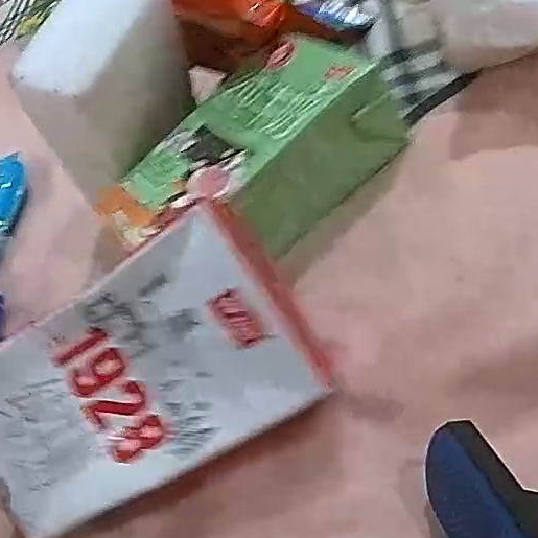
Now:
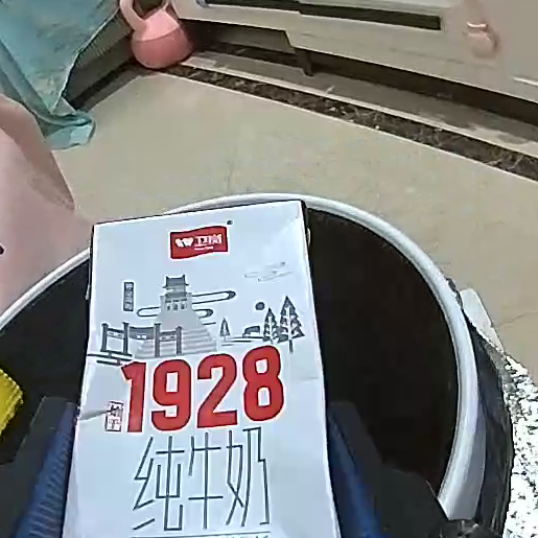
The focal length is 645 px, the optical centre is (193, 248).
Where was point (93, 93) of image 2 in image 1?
out of view
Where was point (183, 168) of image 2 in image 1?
out of view
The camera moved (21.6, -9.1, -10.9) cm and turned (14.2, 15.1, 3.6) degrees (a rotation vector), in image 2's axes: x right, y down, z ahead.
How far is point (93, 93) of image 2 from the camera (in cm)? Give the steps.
Same point in image 1: out of view, so can't triangulate
Estimated depth ≈ 182.5 cm
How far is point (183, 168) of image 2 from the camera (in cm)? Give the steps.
Same point in image 1: out of view, so can't triangulate
Estimated depth ≈ 133.2 cm
